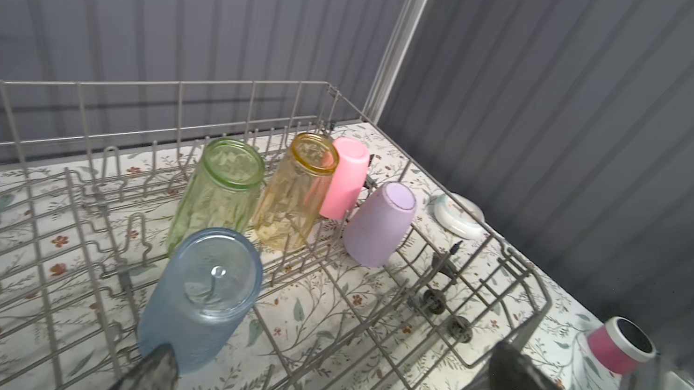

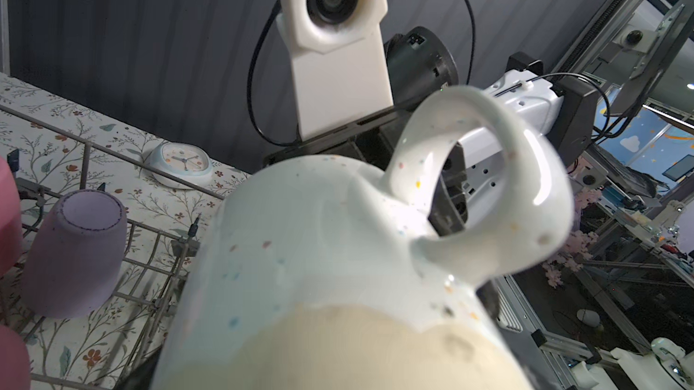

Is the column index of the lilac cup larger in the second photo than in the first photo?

no

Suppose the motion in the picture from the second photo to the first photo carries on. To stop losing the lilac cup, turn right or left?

right

